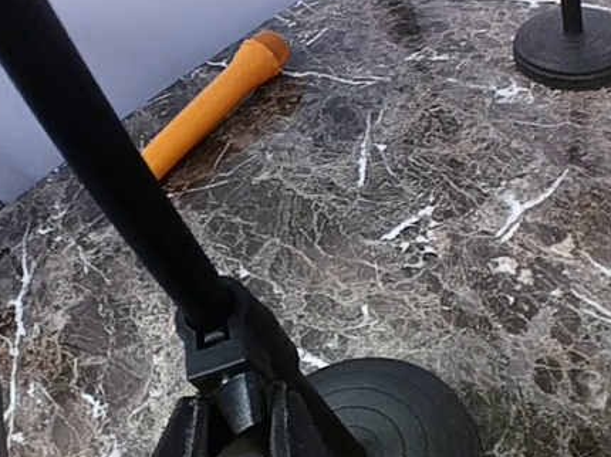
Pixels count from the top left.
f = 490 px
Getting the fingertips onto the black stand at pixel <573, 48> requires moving 26 centimeters to the right, 4 centimeters up and 25 centimeters forward.
